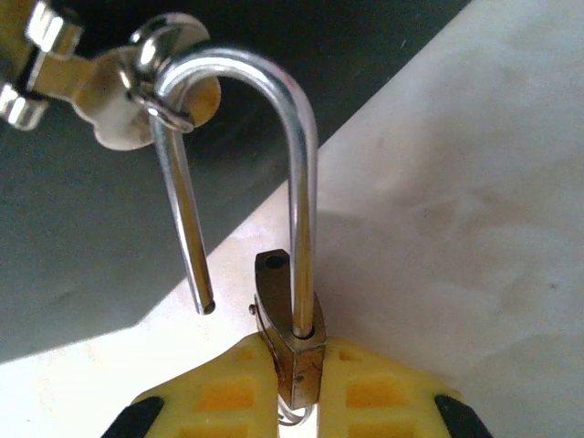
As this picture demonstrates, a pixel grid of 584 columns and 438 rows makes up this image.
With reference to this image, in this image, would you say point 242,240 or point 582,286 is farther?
point 242,240

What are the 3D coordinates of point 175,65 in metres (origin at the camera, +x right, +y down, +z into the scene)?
(-0.021, -0.028, 0.063)

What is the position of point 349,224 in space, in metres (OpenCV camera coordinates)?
(0.015, 0.001, 0.097)

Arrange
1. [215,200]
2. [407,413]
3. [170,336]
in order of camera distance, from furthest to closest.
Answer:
[170,336]
[215,200]
[407,413]

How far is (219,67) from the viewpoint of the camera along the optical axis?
62 millimetres

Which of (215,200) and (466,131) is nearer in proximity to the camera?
(466,131)

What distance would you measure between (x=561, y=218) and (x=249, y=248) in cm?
8.2

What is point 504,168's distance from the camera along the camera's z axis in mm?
77

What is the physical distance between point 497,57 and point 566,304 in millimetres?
54

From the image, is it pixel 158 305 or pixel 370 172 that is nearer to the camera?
pixel 370 172

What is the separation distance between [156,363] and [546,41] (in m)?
0.16

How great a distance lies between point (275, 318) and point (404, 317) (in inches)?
1.27

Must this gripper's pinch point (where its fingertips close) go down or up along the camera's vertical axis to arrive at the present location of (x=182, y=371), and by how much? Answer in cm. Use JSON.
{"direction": "down", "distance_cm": 2.1}

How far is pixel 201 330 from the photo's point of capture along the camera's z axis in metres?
0.13

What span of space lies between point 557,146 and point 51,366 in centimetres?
23.9

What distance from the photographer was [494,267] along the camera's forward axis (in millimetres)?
78

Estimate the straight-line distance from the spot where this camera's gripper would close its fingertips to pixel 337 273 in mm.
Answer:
25

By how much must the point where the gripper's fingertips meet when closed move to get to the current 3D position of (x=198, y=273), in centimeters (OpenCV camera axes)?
(-2.5, -2.2, 0.1)

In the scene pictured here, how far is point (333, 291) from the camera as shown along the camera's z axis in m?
0.10

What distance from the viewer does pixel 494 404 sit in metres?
0.08

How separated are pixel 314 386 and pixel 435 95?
0.07 metres

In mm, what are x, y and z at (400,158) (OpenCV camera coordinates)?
(27, -16, 89)

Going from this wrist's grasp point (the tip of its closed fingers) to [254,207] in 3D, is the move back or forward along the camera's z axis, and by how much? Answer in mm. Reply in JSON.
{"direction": "forward", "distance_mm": 20}

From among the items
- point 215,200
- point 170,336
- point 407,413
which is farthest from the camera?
point 170,336

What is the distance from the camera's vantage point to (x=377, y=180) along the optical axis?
0.09 metres

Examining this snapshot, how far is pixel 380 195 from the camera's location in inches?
3.62

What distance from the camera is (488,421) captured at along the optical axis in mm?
79
